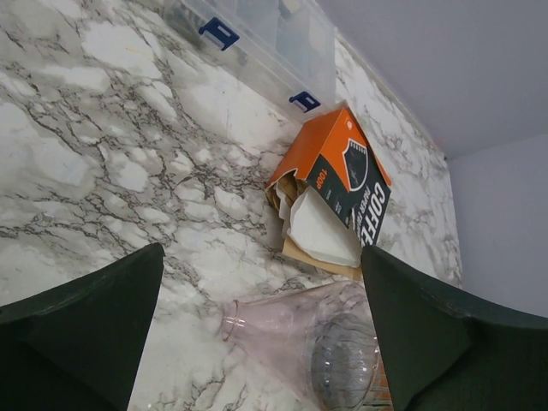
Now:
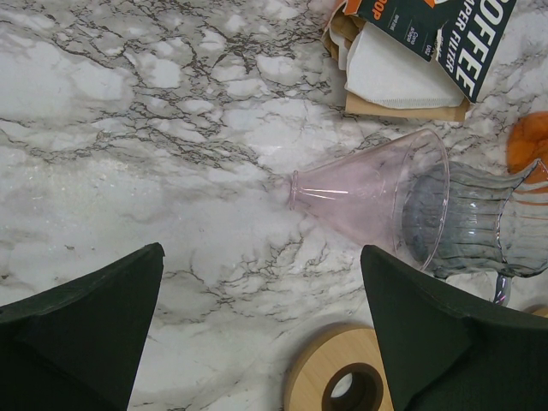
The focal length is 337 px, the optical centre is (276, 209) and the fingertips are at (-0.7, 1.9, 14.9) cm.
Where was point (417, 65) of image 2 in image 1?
[336, 230]
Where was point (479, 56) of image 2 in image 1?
[371, 234]
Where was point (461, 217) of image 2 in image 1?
[365, 364]
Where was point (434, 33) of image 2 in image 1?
[349, 210]
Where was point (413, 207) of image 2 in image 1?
[322, 352]
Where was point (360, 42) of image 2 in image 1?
[304, 201]
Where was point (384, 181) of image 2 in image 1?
[298, 324]
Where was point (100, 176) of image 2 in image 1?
[18, 266]
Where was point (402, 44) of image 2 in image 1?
[332, 212]
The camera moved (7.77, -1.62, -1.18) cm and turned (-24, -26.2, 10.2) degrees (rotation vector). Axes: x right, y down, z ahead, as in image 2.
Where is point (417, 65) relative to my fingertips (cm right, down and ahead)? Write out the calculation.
Same point in image 1: (336, 230)
Lens distortion: small
Without the rotation = (336, 230) rotated by (24, 26.2, -10.2) degrees = (528, 36)
Shift in x = 528 - 417 = 111 px
Pixels from centre = 528 - 276 = 252 px
Depth = (focal length × move right - pixels from centre × move ahead) / shift = (337 × 7.77 - 252 × (-1.18)) / 111 = (2618.49 - (-297.36)) / 111 = 2915.85 / 111 = 26.3 cm
Right of the camera ≈ 11.1 cm
Down from the camera ≈ -11.4 cm
Offset = (right, down, depth) - fingertips = (11.1, -11.4, 26.3) - (-0.7, 1.9, 14.9) = (11.8, -13.3, 11.4) cm
Would closing now pinch that exact spot? no
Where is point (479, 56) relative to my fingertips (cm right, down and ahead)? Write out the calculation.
Same point in image 1: (371, 234)
Lens distortion: small
Without the rotation = (371, 234) rotated by (24, 26.2, -10.2) degrees = (589, 27)
Shift in x = 589 - 479 = 110 px
Pixels from centre = 589 - 276 = 313 px
Depth = (focal length × move right - pixels from centre × move ahead) / shift = (337 × 7.77 - 313 × (-1.18)) / 110 = (2618.49 - (-369.34)) / 110 = 2987.83 / 110 = 27.2 cm
Right of the camera ≈ 16.6 cm
Down from the camera ≈ -12.5 cm
Offset = (right, down, depth) - fingertips = (16.6, -12.5, 27.2) - (-0.7, 1.9, 14.9) = (17.3, -14.4, 12.3) cm
Would closing now pinch that exact spot? no
